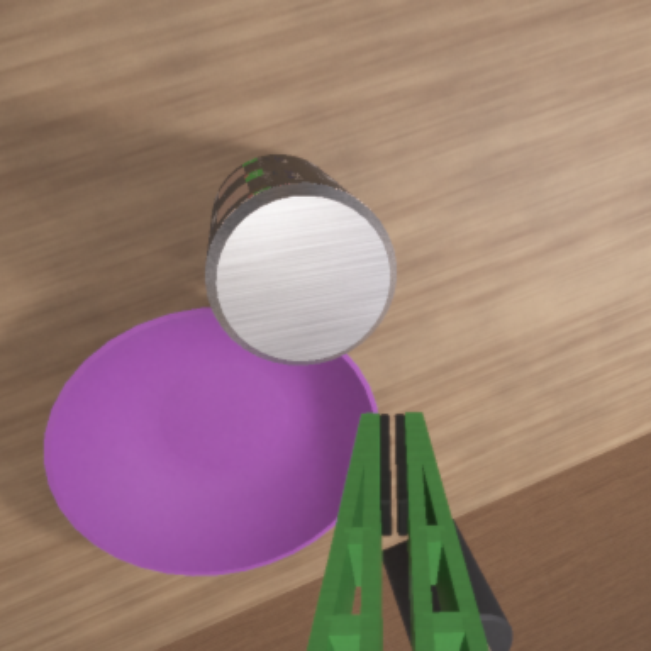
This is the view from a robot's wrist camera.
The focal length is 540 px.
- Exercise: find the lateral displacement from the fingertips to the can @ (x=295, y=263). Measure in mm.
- 34 mm left.
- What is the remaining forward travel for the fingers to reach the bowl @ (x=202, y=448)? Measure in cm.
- About 11.8 cm.
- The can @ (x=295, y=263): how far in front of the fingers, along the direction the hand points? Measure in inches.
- About 3.7 in.
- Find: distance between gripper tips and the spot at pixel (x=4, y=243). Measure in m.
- About 0.258 m.
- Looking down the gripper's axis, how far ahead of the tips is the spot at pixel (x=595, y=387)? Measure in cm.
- About 18.7 cm.
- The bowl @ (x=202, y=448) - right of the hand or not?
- No.
